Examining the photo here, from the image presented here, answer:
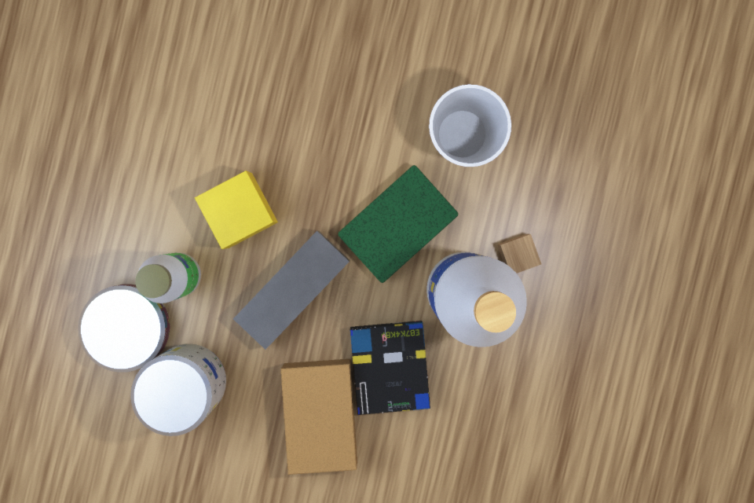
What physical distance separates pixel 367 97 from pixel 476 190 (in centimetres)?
14.4

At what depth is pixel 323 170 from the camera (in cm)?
114.8

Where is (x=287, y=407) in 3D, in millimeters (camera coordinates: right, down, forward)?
(-87, 150, 1107)

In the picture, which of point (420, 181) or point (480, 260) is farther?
point (420, 181)

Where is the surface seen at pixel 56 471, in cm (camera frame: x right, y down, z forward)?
(-32.2, 22.1, 115.5)

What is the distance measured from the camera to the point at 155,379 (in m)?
1.04

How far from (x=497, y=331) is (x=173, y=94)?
1.537ft

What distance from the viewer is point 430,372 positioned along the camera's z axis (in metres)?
1.15

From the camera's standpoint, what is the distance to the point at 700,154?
114.8 cm

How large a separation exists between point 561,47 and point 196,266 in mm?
424

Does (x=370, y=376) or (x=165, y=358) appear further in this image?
(x=370, y=376)

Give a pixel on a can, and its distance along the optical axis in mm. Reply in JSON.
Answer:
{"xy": [122, 328], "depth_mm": 1117}

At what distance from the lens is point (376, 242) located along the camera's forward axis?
1123mm

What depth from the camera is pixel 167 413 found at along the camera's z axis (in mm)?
1043

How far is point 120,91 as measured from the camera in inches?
45.14

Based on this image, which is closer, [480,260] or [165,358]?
[480,260]

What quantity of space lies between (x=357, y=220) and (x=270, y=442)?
241 millimetres

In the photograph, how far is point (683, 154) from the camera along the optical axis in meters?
1.15
